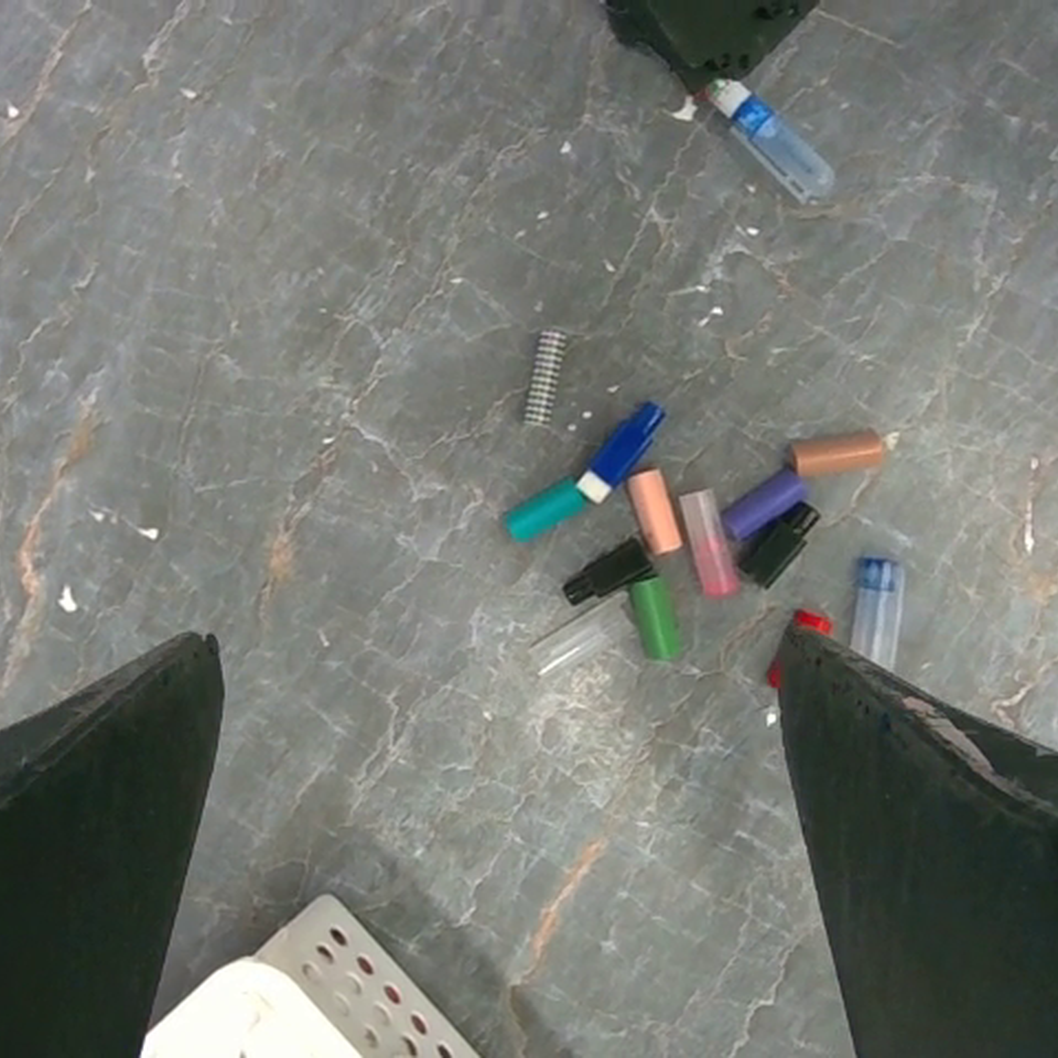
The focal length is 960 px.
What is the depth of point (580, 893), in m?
0.37
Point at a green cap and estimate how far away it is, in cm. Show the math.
Location: (653, 607)
Edges: (647, 580), (664, 659)
Size in the image = sqrt((664 - 647)^2 + (659 - 580)^2) = 81 px
Actual size: about 3.0 cm
Depth = focal length * actual size / size in the image = 960 * 3.0 / 81 = 35.6 cm
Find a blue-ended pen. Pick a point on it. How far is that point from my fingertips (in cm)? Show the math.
Where the fingertips would meet: at (495, 651), depth: about 14.9 cm
Blue-ended pen: at (627, 441), depth: about 34.8 cm
Forward = object depth - fingertip depth = 34.8 - 14.9 = 19.9 cm
Right of the fingertips: about 4.5 cm
Down from the fingertips: about -5.1 cm
Distance = sqrt(forward^2 + right^2 + down^2) = sqrt(19.9^2 + 4.5^2 + (-5.1)^2) = 21.0 cm
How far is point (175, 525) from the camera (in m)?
0.39
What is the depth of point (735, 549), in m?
0.35
